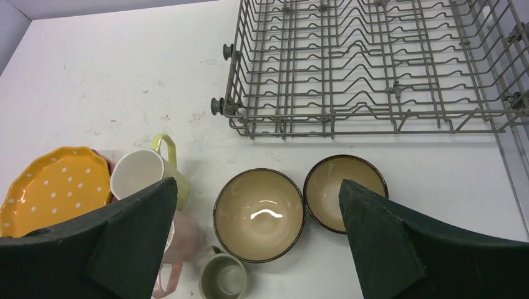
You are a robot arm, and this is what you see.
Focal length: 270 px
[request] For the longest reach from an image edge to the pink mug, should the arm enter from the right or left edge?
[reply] Right
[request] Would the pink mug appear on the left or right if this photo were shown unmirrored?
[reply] Left
